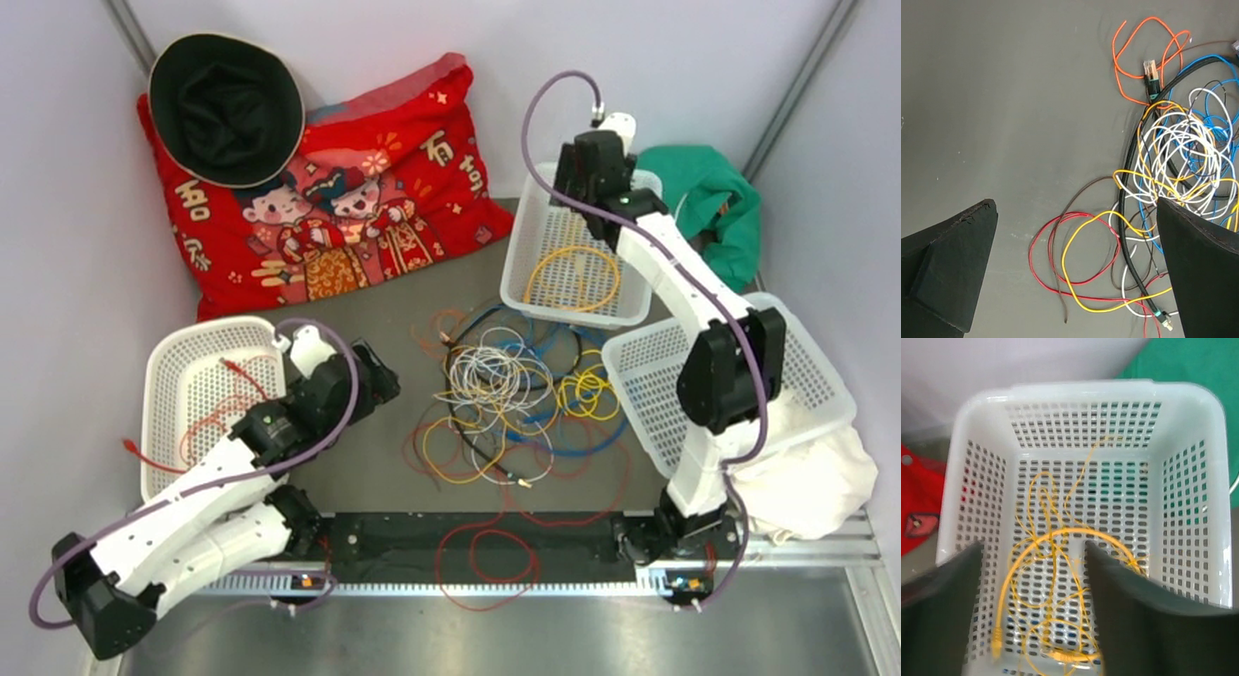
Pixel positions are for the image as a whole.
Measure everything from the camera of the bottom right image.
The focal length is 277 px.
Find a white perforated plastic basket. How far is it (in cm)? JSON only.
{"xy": [1089, 391], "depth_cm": 27.3}
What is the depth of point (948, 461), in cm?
29.0
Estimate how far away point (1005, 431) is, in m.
0.339
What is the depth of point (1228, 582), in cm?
22.8
